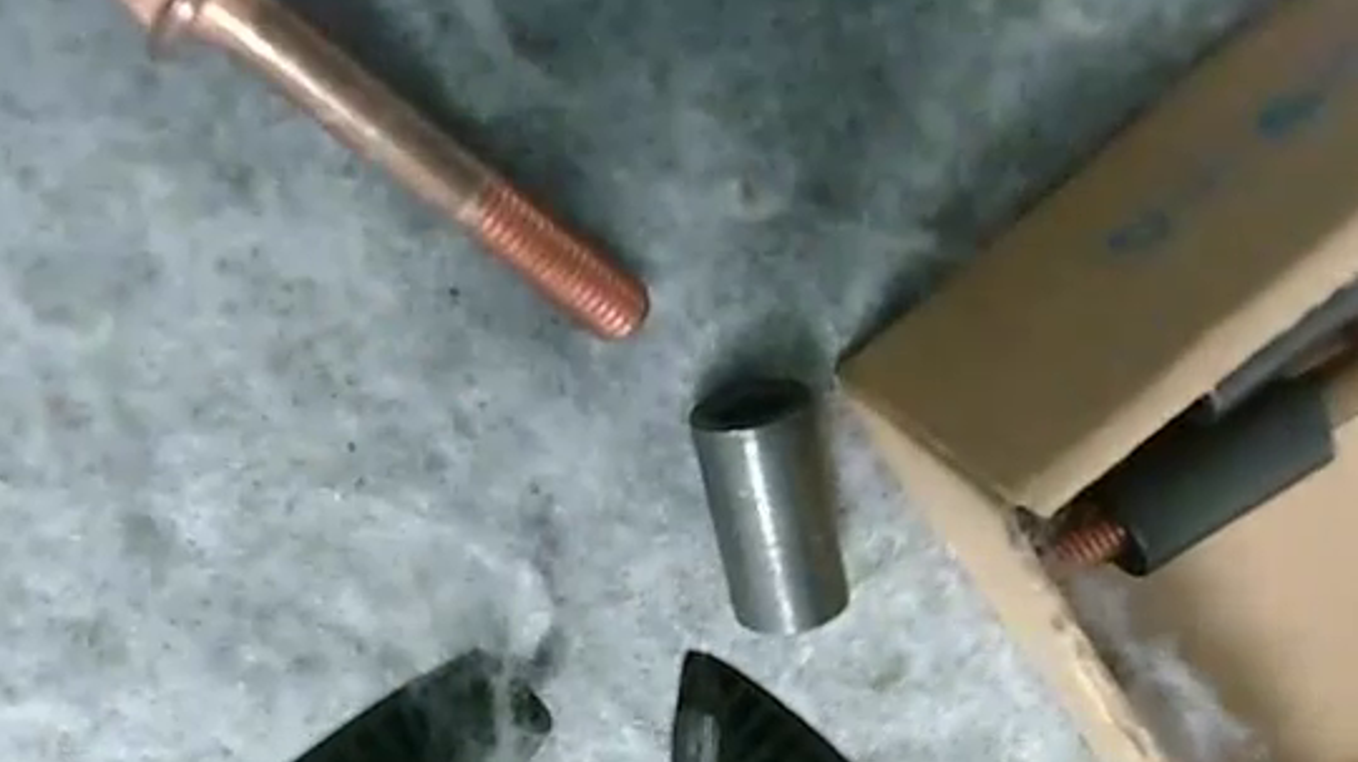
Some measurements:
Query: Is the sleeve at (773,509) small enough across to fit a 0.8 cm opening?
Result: no
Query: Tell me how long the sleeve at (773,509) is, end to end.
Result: roughly 3.9 cm
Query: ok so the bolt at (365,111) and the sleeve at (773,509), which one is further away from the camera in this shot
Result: the sleeve
